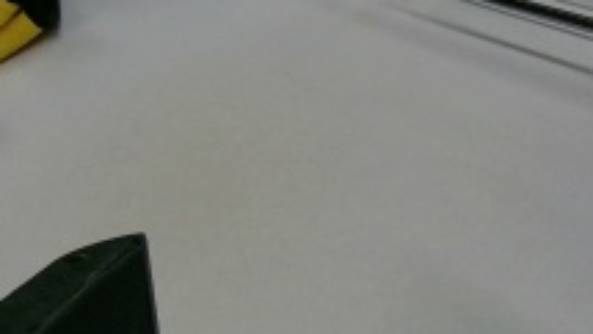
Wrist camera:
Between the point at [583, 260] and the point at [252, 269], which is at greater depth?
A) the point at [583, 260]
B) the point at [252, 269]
B) the point at [252, 269]
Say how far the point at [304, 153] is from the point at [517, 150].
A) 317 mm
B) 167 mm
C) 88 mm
C) 88 mm
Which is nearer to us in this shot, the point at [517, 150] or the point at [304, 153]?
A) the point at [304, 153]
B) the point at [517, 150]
B) the point at [517, 150]
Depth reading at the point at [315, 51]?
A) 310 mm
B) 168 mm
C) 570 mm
A) 310 mm
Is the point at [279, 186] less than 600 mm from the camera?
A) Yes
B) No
A) Yes
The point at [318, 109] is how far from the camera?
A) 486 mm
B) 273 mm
B) 273 mm
